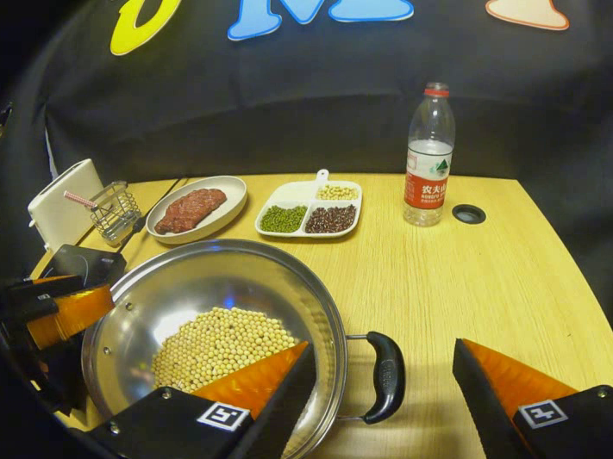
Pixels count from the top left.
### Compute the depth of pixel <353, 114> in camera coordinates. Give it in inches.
18.1

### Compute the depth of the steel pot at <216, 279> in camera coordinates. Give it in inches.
11.6

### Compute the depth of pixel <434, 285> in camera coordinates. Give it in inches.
10.9

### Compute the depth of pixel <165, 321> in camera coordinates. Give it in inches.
10.8

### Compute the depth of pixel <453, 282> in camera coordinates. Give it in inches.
10.8

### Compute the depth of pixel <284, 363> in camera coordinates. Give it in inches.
4.9

